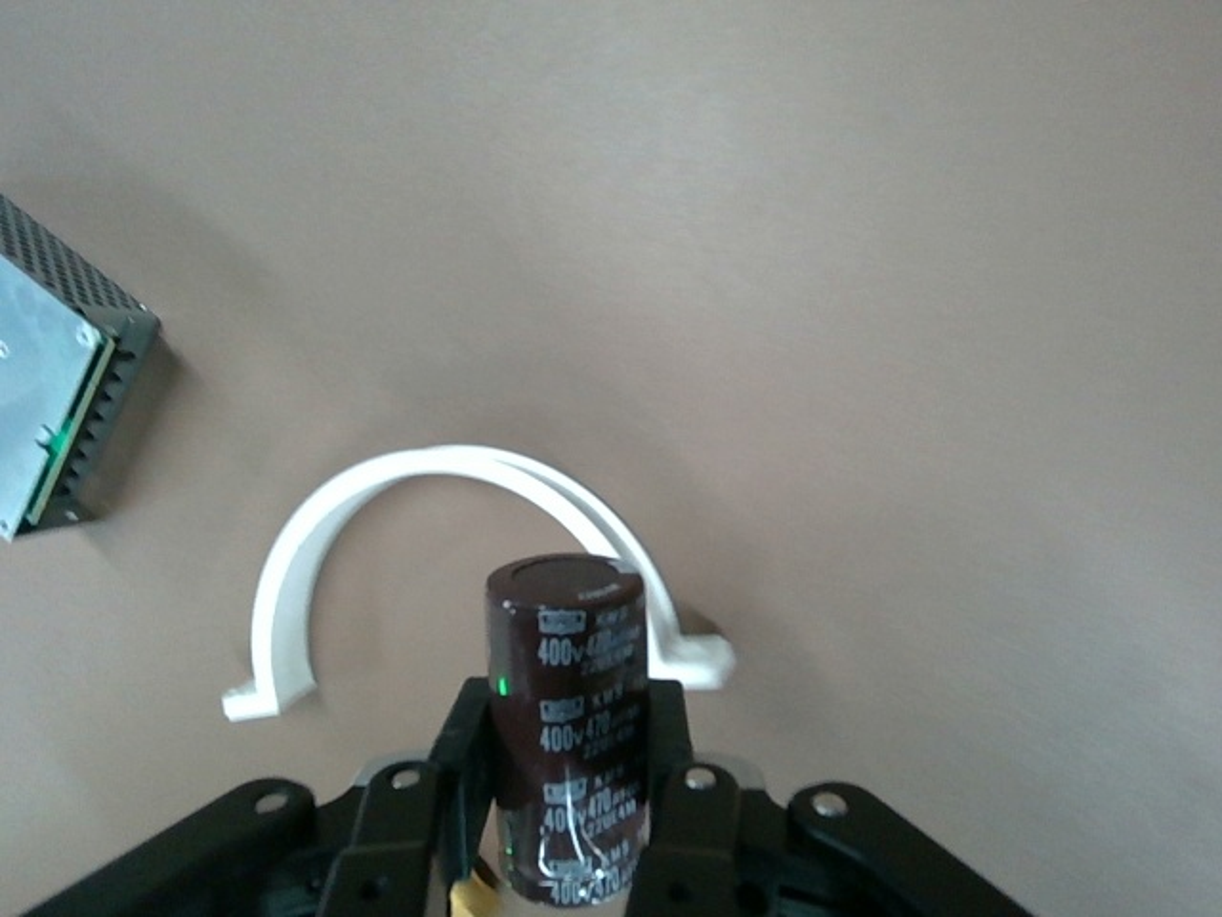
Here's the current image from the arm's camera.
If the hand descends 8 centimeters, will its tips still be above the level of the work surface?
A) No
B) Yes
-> B
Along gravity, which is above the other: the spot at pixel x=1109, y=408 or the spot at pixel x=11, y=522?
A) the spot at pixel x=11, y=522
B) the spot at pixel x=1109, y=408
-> A
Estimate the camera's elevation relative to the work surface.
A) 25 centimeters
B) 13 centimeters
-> A
